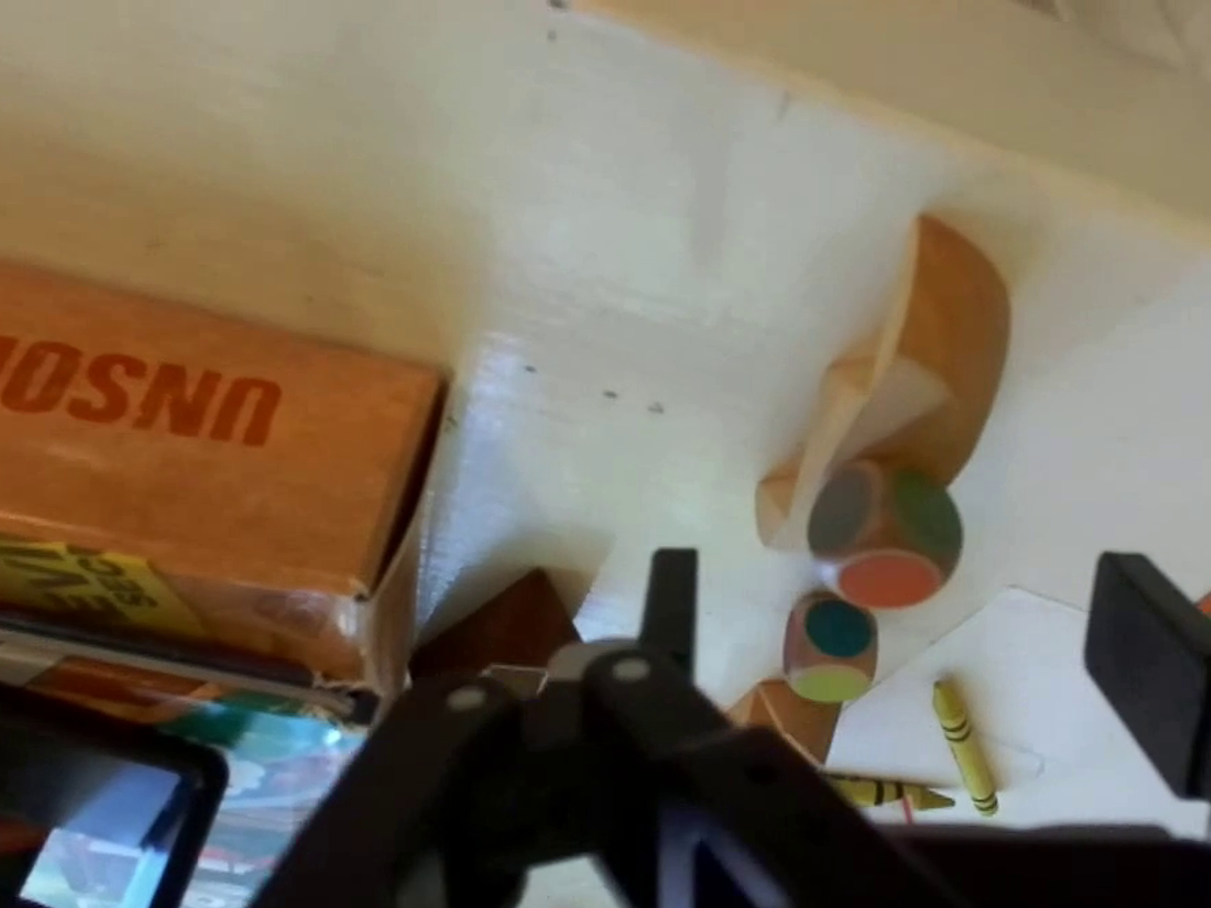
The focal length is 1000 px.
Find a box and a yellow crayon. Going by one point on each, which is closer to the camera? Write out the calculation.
Box: at (127, 462), depth ≈ 15.5 cm
Yellow crayon: at (946, 698), depth ≈ 27.0 cm
Comparison: 15.5 < 27.0
Closer to the camera: box
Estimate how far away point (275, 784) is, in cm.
19.0
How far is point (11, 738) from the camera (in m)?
0.17
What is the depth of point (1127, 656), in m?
0.15
